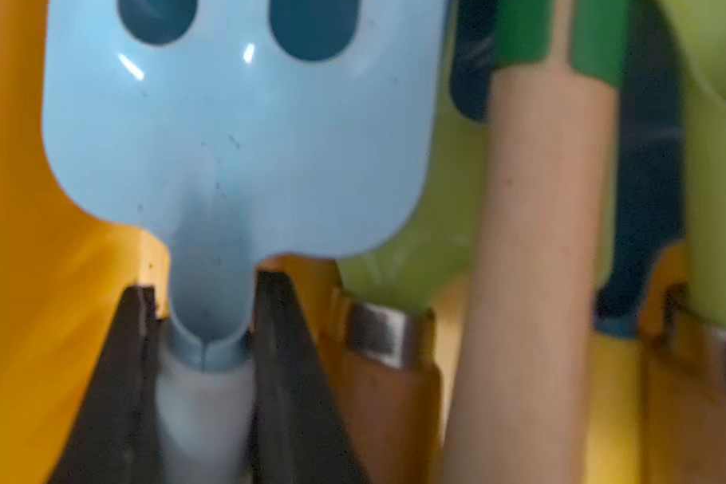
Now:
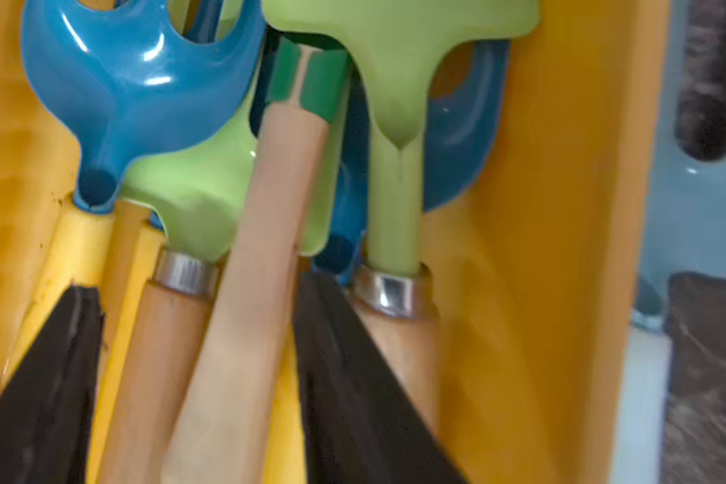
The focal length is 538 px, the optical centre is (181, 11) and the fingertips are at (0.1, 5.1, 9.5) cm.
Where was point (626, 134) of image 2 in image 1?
out of view
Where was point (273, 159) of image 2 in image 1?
[532, 166]
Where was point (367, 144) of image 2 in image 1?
[680, 110]
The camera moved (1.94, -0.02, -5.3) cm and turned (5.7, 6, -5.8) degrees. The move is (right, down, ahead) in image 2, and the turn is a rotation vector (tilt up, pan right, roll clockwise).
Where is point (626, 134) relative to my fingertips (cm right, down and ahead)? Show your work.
Same point in image 1: out of view, so can't triangulate
Estimated depth ≈ 10.4 cm
Right of the camera ≈ 8.6 cm
Down from the camera ≈ 2.2 cm
From the fingertips = (right, down, depth) - fingertips = (8.6, 2.2, 10.4) - (0.1, 5.1, 9.5) = (8.5, -2.9, 0.9) cm
Between the fingers? no
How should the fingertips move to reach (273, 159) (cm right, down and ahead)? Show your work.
Same point in image 1: (532, 166)
Lens distortion: small
Without the rotation = (532, 166) rotated by (-5.7, -6, 5.8) degrees = (448, 246)
Disparity in x = 448 - 273 = 175 px
Pixels from centre = 448 - 181 = 267 px
Depth = (focal length × move right - pixels from centre × move ahead) / disparity = (538 × 1.94 - 267 × (-5.3)) / 175 = (1043.72 - (-1415.1)) / 175 = 2458.82 / 175 = 14.1 cm
Right of the camera ≈ 2.4 cm
Down from the camera ≈ 3.6 cm
From the fingertips = (right, down, depth) - fingertips = (2.4, 3.6, 14.1) - (0.1, 5.1, 9.5) = (2.3, -1.5, 4.6) cm
Between the fingers? no
